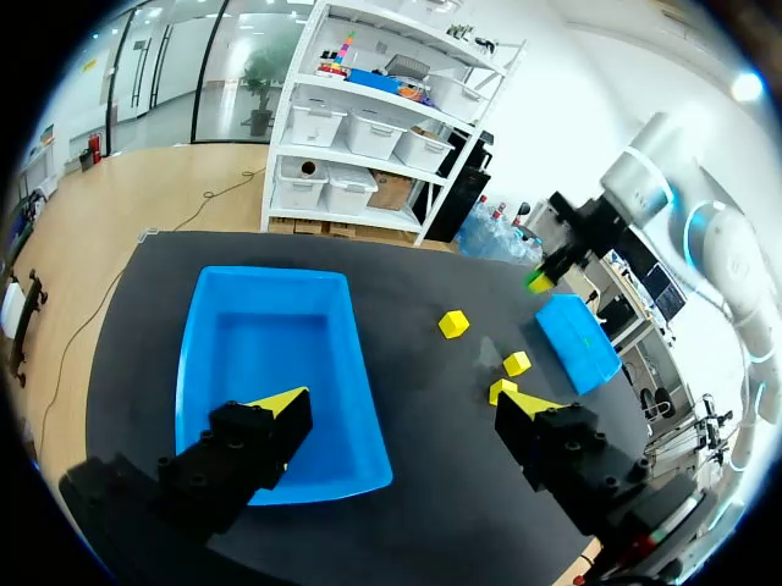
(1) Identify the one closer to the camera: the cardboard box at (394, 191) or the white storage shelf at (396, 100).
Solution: white storage shelf
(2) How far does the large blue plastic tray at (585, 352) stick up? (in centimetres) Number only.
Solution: 7.4
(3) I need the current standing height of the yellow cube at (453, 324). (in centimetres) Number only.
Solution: 2.9
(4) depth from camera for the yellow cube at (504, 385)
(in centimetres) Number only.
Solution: 33.2
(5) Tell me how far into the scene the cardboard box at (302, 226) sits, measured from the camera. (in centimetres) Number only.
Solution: 150.1
